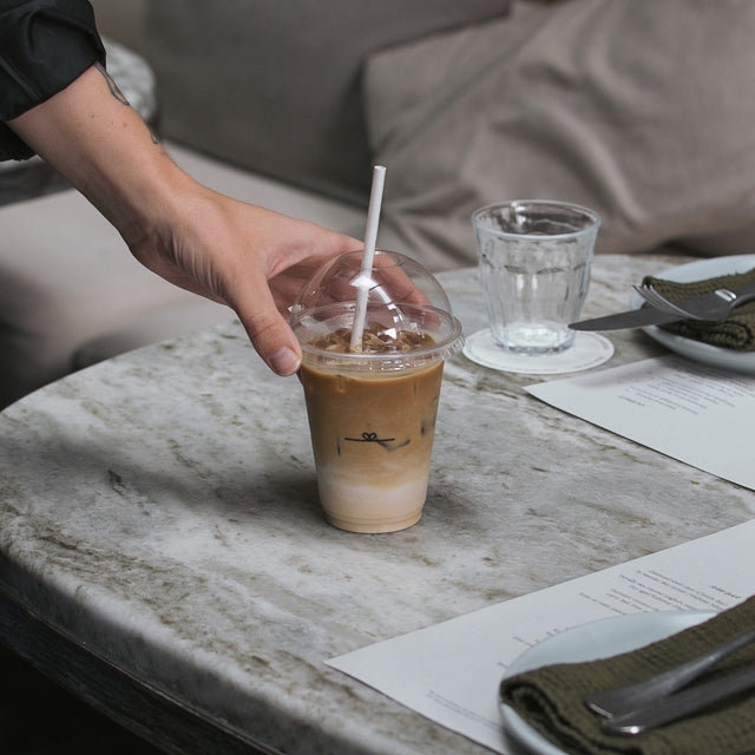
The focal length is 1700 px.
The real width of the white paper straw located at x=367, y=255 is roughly 0.006 m.
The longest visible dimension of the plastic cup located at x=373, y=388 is 0.148 m.
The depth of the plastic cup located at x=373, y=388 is 0.880 m.
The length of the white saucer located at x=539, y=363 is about 0.099 m.
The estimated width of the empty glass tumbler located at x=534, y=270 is 0.075 m.
